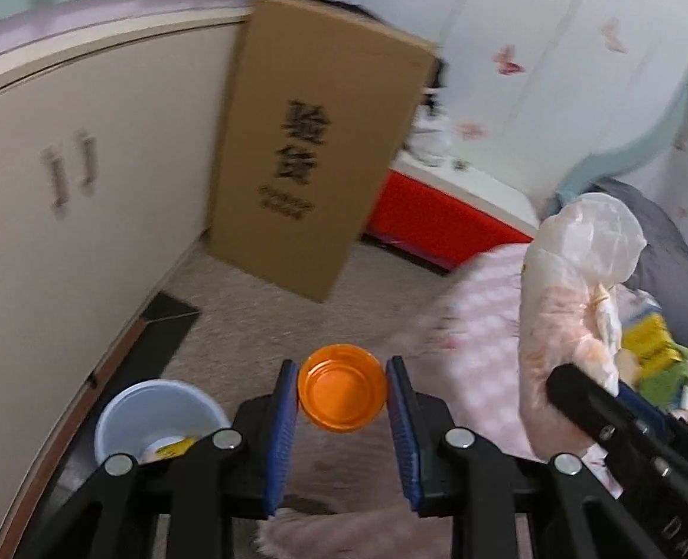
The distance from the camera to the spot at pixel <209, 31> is 22.9 inches.
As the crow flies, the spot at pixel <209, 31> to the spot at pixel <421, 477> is 31.8 inches.
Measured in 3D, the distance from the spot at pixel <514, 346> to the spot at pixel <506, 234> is 43.6 inches.
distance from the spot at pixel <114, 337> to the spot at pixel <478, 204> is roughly 48.7 inches
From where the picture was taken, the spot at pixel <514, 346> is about 10.7 inches away.
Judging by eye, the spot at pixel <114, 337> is 30.0 inches from the camera.
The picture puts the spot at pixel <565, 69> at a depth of 41.9 inches.
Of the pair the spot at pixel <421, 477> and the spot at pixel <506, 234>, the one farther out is the spot at pixel <506, 234>.
